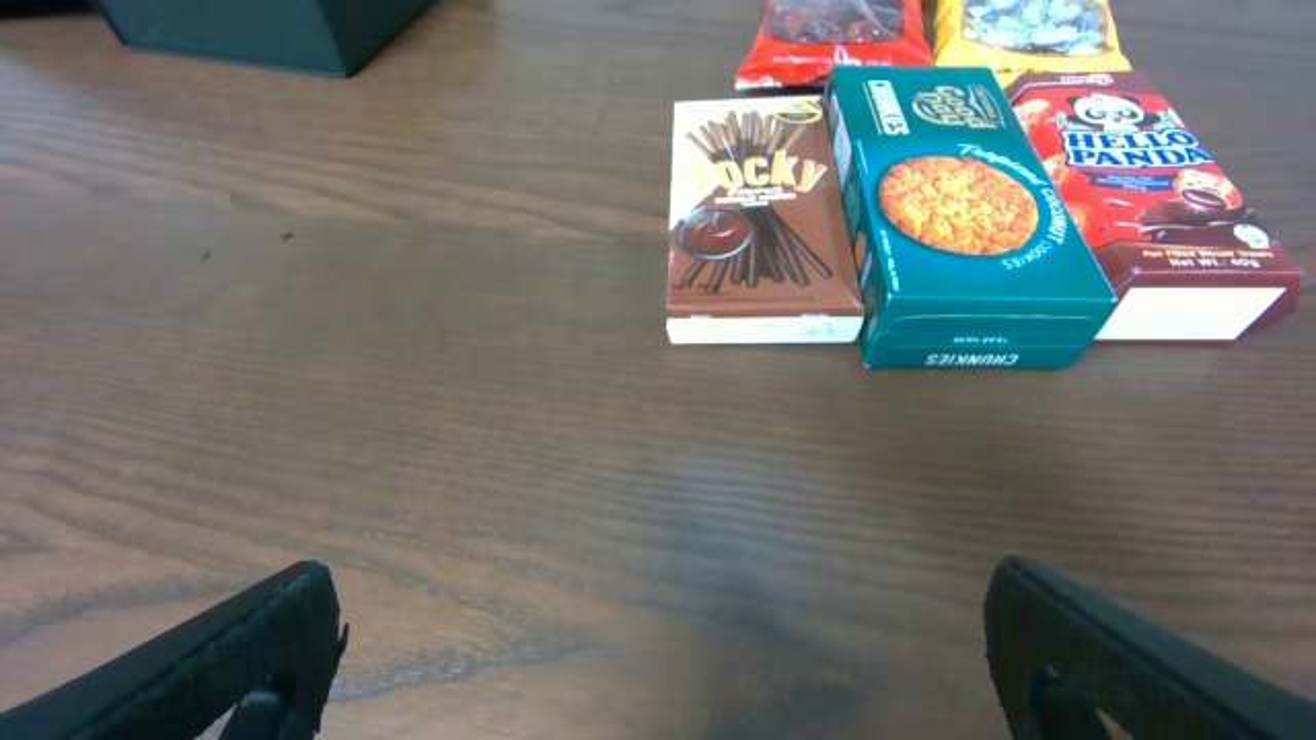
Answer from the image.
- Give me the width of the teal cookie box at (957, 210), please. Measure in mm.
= 78
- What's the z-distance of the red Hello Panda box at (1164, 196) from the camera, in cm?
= 26.1
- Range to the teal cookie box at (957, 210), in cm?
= 24.9
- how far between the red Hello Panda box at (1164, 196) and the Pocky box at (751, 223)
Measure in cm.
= 16.2
